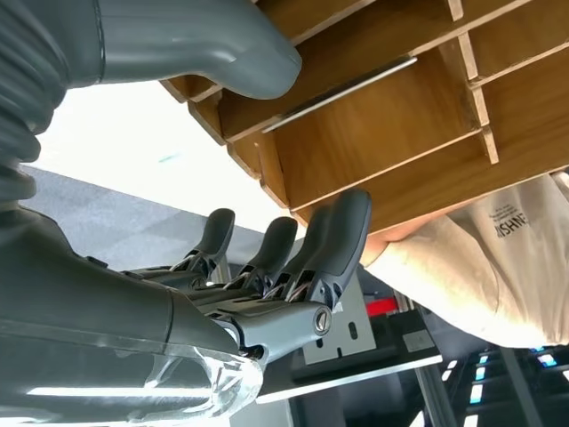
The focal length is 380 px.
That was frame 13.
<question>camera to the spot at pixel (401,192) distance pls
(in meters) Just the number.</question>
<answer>0.203</answer>
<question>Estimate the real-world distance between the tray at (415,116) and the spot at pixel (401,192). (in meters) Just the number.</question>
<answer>0.042</answer>
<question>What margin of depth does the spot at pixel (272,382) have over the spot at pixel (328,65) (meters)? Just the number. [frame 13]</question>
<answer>0.893</answer>
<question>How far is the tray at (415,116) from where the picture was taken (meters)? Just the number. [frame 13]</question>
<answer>0.178</answer>
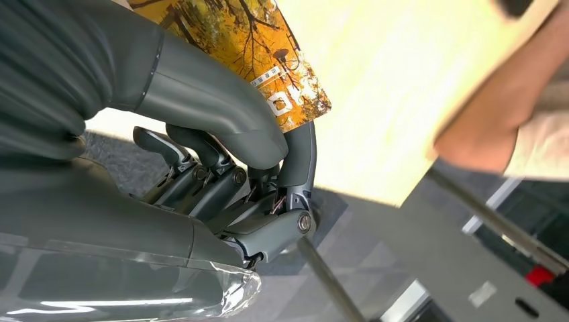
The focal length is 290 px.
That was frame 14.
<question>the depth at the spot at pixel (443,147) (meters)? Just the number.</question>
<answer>0.388</answer>
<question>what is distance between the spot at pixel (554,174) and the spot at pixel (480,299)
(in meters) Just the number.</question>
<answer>0.537</answer>
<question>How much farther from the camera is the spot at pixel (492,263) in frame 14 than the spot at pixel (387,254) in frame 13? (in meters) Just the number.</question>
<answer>0.182</answer>
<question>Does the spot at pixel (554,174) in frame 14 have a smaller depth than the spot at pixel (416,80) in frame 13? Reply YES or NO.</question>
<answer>NO</answer>
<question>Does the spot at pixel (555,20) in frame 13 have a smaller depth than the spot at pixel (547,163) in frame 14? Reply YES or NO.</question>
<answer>YES</answer>
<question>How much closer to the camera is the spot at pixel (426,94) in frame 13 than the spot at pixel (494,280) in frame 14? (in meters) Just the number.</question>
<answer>0.535</answer>
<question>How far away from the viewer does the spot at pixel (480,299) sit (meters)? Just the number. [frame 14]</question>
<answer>0.712</answer>
